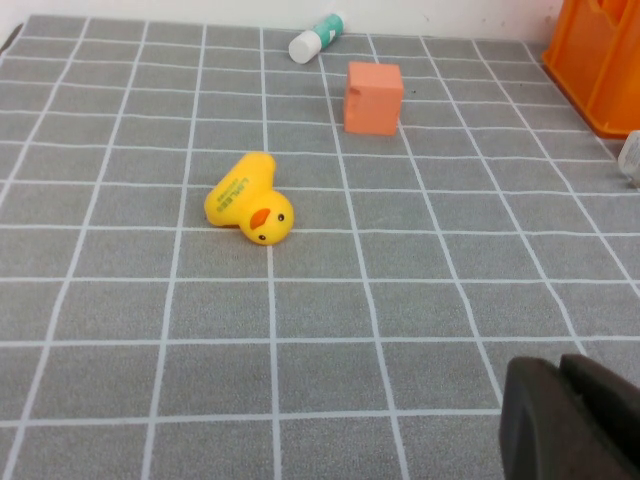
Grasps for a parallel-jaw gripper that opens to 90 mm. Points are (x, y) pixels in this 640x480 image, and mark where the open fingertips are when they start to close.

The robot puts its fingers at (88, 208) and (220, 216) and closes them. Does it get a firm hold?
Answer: No

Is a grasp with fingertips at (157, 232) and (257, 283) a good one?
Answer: No

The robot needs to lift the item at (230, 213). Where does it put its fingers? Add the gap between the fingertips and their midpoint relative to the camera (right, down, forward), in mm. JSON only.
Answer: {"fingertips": [[184, 218], [312, 221]], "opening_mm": 70, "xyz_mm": [-37, -16, 330]}

